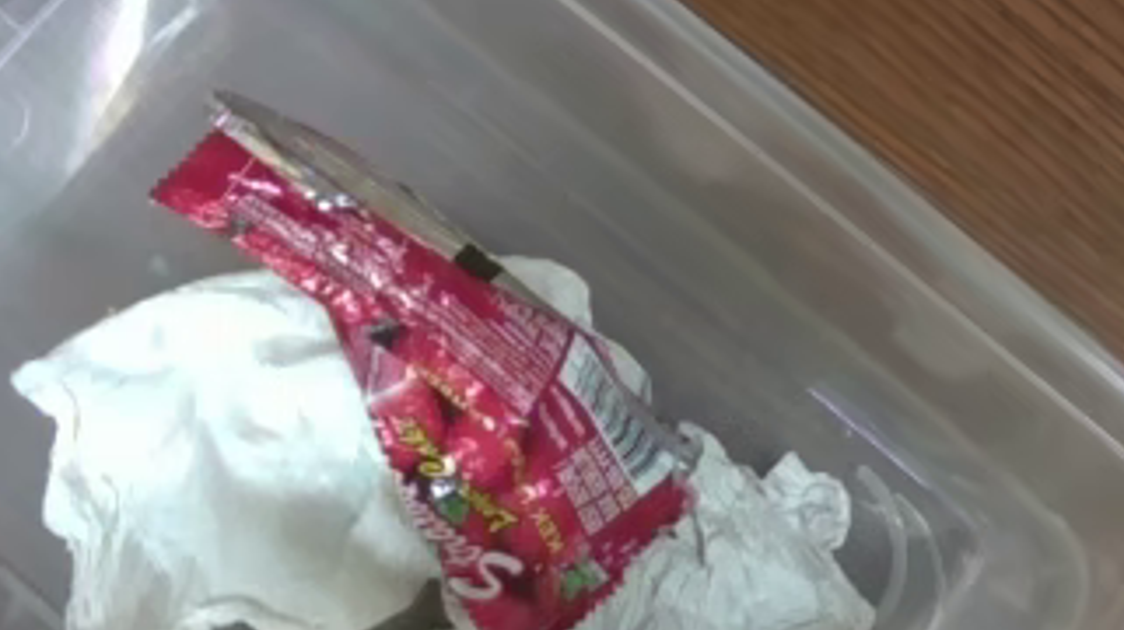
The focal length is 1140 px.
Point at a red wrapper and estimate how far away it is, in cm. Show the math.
Position in the image: (530, 453)
Opposite edges: (260, 112), (615, 585)
Apparent span = sqrt((615 - 260)**2 + (585 - 112)**2) = 591 px
Real span ~ 12.6 cm
Distance from the camera = focal length * real span / apparent span = 1140 * 12.6 / 591 = 24.3 cm
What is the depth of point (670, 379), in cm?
29.0
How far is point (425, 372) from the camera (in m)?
0.256
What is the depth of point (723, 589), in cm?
26.3
